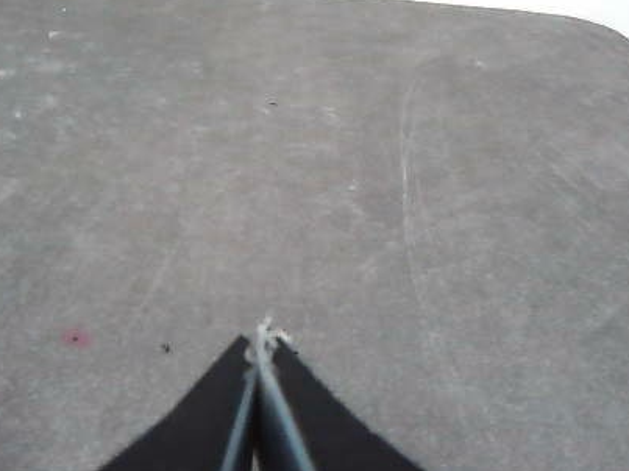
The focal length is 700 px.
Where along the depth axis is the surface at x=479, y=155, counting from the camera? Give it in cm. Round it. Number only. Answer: 47
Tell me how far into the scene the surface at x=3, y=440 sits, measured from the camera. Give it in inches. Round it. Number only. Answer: 9
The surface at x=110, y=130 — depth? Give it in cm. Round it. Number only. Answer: 42
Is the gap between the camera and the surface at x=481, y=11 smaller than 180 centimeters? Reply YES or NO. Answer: YES
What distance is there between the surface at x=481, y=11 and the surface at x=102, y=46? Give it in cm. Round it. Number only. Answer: 42
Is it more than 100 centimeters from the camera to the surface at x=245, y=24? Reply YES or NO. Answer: NO
